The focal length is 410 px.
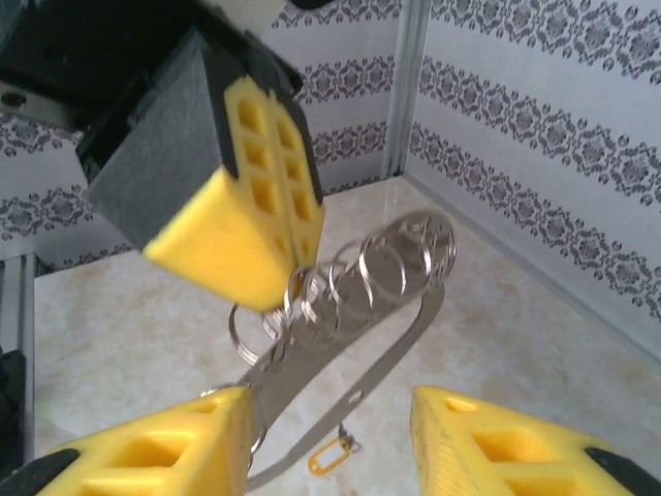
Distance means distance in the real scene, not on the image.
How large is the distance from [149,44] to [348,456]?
431 mm

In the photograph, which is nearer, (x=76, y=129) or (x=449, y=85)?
(x=76, y=129)

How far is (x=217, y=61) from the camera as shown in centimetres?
10.9

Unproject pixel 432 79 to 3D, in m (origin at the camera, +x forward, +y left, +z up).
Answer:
(0.785, -0.197, 0.336)

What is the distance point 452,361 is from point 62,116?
0.509 metres

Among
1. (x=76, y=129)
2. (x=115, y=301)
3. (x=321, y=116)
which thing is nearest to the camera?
(x=76, y=129)

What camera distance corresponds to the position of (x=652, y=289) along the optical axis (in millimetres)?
542

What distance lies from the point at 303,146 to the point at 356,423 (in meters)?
0.402

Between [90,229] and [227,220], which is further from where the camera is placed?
[90,229]

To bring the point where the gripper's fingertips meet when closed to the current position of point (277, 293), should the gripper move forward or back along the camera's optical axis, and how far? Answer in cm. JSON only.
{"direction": "forward", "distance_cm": 2.0}

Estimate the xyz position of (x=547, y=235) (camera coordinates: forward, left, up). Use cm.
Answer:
(65.9, -35.5, 2.8)

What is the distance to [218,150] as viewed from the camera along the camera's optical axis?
0.322 ft

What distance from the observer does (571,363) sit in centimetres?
53.4

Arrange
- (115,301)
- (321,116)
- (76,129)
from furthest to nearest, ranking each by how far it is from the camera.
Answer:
(321,116) > (115,301) > (76,129)

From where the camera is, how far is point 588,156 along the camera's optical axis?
1.865 feet

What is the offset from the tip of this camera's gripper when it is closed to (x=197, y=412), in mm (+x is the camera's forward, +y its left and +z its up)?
(-15, 26, 4)

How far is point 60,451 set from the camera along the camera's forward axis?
0.066 meters

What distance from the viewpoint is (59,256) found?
69.6 centimetres

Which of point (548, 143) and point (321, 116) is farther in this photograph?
point (321, 116)

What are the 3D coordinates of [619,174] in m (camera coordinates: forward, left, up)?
(0.539, -0.386, 0.105)

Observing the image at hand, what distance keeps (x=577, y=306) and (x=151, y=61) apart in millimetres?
675

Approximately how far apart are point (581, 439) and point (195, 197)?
0.094 meters

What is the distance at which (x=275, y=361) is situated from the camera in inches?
4.68

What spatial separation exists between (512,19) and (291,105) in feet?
2.039

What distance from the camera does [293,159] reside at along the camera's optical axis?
0.431 ft

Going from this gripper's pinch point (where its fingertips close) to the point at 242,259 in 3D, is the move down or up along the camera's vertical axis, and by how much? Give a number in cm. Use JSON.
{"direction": "up", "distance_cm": 3.3}

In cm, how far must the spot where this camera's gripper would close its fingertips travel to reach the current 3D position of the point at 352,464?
38.7
